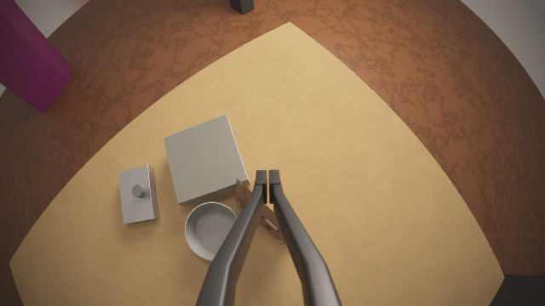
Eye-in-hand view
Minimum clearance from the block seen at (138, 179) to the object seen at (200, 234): 3 in
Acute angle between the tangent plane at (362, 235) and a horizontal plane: 0 degrees
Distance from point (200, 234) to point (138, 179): 6 in
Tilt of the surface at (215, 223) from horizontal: 0 degrees
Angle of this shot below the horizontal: 72 degrees
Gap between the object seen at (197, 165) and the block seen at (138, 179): 2 in
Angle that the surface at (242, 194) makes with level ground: 75 degrees
